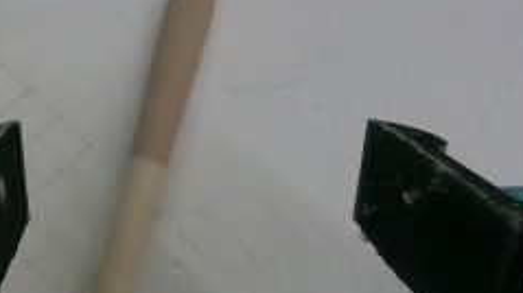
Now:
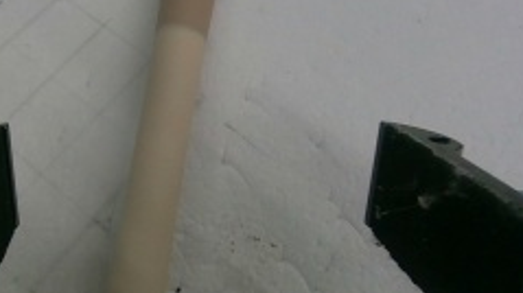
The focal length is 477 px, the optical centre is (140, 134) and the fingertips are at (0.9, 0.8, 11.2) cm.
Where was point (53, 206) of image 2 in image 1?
[37, 291]
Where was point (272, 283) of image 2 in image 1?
out of view
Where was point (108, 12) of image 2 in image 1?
[95, 134]
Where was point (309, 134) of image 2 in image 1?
[242, 246]
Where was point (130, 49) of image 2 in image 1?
[109, 166]
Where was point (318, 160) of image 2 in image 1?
[247, 268]
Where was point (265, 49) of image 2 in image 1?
[214, 173]
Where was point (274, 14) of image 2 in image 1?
[224, 145]
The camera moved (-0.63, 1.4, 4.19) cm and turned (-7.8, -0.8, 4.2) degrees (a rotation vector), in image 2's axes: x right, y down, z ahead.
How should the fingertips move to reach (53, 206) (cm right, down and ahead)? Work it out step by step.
In image 1: (37, 291)
Lens distortion: small
Without the rotation = (37, 291) rotated by (7.8, 0.8, -4.2) degrees = (56, 228)
Disparity in y = 228 − 206 = 22 px
Pixels from centre = 228 − 134 = 94 px
Depth = (focal length × move down − pixels from centre × move ahead) / disparity = (477 × 1.4 − 94 × 4.19) / 22 = (667.8 − 393.86) / 22 = 273.94 / 22 = 12.5 cm
Right of the camera = (x − centre x) × depth / focal length = (53 − 140) × 12.5 / 477 = -2.3 cm
Down from the camera = (y − centre y) × depth / focal length = (206 − 134) × 12.5 / 477 = 1.9 cm
From the fingertips = (right, down, depth) − fingertips = (-2.3, 1.9, 12.5) − (0.9, 0.8, 11.2) = (-3.2, 1.1, 1.3) cm
Between the fingers? maybe
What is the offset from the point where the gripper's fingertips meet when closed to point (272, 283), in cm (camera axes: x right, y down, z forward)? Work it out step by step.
In image 1: out of view, so can't triangulate
Depth ≈ 11.8 cm
Right of the camera = (x − centre x) × depth / focal length = (272 − 140) × 11.8 / 477 = 3.3 cm
Down from the camera = (y − centre y) × depth / focal length = (283 − 134) × 11.8 / 477 = 3.7 cm
From the fingertips = (right, down, depth) − fingertips = (3.3, 3.7, 11.8) − (0.9, 0.8, 11.2) = (2.4, 2.9, 0.6) cm
Between the fingers? no
